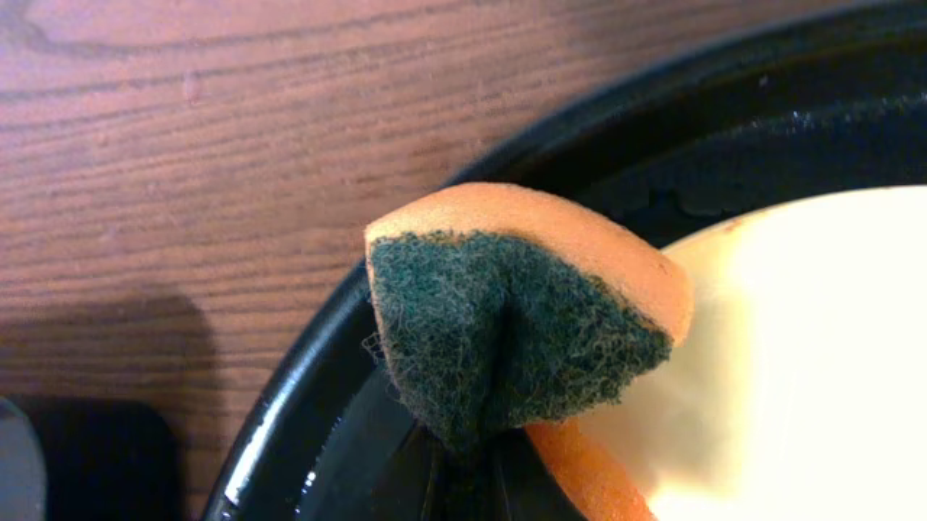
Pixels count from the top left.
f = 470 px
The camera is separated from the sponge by 7 cm.
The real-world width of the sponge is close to 5 cm.
